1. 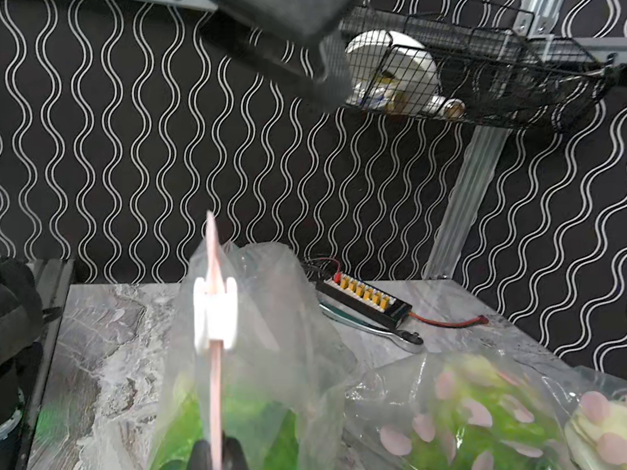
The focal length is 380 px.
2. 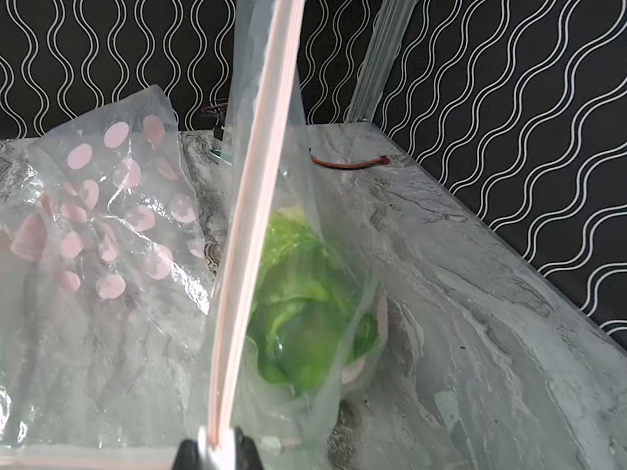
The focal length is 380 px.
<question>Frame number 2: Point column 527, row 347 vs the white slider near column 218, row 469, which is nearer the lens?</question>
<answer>The white slider near column 218, row 469</answer>
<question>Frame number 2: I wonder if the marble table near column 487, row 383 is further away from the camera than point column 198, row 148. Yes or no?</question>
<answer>No</answer>
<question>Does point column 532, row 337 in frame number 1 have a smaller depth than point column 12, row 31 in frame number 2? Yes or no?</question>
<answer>No</answer>
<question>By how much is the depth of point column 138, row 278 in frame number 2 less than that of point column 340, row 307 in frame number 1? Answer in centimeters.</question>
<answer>29.4 cm</answer>
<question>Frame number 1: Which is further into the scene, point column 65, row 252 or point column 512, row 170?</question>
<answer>Point column 512, row 170</answer>
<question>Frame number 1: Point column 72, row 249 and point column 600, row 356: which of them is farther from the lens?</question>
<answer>Point column 600, row 356</answer>
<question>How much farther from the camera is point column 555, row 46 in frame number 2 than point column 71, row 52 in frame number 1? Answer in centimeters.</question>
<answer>8.5 cm</answer>
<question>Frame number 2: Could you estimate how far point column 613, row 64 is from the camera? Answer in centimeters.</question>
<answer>50.2 cm</answer>
